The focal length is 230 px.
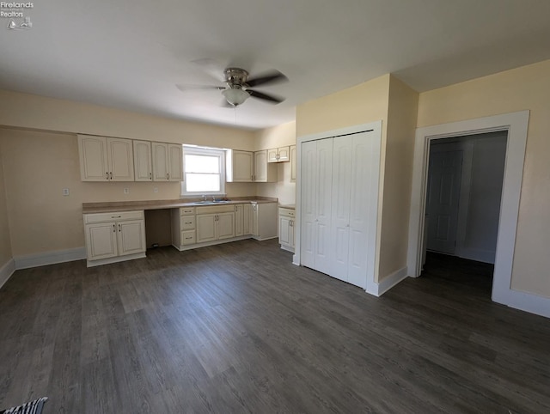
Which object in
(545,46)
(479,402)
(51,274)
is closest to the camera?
(479,402)

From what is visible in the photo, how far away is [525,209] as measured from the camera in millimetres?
2590

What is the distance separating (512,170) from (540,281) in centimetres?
127

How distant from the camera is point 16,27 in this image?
1912 millimetres

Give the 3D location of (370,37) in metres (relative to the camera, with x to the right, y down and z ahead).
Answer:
(0.85, -1.51, 2.03)

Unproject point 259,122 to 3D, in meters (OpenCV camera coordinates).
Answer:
(-0.33, -1.86, 5.00)

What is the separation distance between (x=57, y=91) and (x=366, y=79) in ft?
14.3

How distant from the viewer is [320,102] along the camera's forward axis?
348cm

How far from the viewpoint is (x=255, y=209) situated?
557cm

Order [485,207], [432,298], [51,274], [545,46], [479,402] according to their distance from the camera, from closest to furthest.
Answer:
[479,402]
[545,46]
[432,298]
[51,274]
[485,207]

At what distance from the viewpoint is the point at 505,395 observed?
1.56 m

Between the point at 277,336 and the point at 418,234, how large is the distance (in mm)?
2593

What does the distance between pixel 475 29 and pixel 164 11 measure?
2.52m

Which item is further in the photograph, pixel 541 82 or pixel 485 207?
pixel 485 207

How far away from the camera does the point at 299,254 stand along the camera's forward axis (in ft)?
13.0

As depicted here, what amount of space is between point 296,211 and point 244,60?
235 cm

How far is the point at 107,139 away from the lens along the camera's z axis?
411cm

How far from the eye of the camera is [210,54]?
2324mm

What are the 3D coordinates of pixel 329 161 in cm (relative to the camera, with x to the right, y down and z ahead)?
(81, -67, 339)

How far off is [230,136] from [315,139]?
2783 mm

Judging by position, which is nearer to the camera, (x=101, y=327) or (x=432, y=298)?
(x=101, y=327)

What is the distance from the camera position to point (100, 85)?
3.09m
